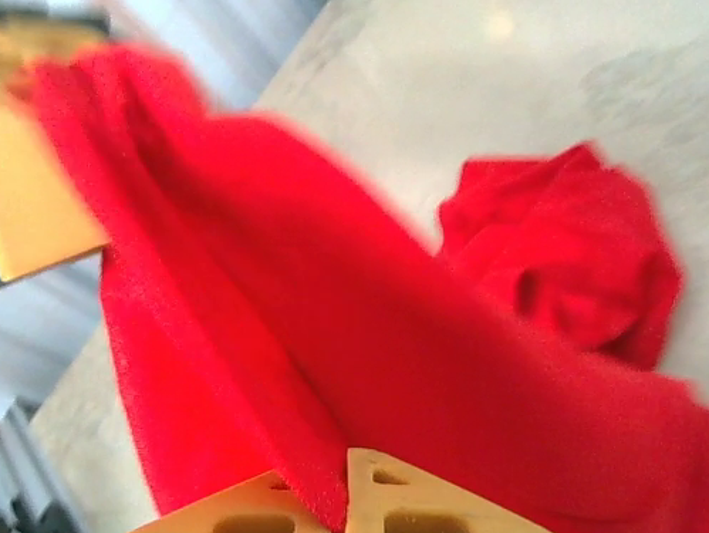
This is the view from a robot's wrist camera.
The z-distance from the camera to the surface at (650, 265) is 0.33 m.
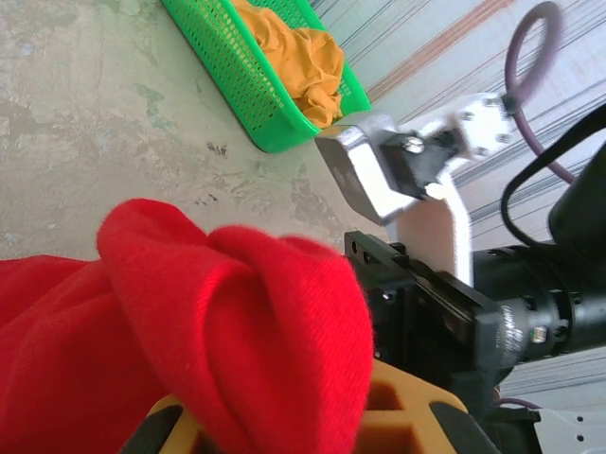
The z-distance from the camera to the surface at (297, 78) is 0.55 m.
